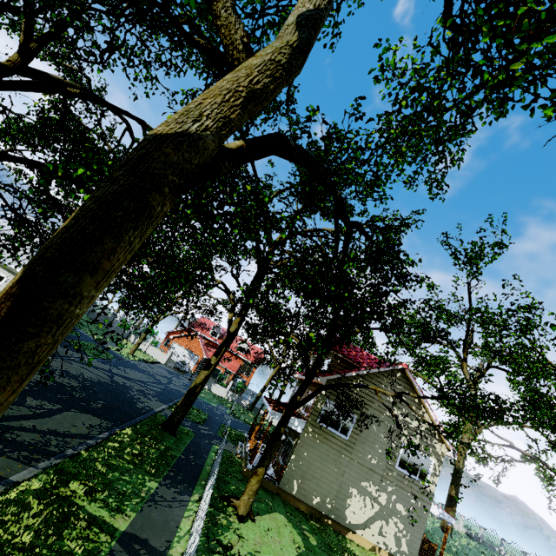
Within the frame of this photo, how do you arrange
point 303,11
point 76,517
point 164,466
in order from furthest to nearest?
1. point 164,466
2. point 76,517
3. point 303,11

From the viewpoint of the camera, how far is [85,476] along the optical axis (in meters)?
8.31

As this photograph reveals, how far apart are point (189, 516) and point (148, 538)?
214cm

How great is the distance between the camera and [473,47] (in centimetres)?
650

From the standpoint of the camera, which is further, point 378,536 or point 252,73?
point 378,536

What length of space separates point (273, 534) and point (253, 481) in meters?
1.96

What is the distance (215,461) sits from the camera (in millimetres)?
13508

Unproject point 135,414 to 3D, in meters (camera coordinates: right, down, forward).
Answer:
(-7.84, 7.50, 15.24)

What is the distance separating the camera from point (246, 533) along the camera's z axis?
9.69 metres

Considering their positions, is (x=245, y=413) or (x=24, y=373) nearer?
(x=24, y=373)

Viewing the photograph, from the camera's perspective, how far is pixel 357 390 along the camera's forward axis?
16672 millimetres

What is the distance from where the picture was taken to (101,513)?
7199 millimetres

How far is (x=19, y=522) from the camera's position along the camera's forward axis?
18.8 feet

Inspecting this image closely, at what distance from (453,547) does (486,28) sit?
3838 centimetres

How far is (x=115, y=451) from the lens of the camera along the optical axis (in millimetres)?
10469

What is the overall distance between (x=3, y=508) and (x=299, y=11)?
1082 centimetres

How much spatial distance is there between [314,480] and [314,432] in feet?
7.68

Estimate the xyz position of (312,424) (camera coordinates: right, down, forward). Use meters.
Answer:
(1.96, 8.35, 15.85)

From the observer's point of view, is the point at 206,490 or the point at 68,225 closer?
the point at 68,225

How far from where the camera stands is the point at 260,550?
362 inches

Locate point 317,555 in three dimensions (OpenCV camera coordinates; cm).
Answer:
(156, 1095, 1097)

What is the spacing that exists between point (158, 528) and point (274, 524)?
580 centimetres

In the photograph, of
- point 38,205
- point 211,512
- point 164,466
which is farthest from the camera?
point 164,466
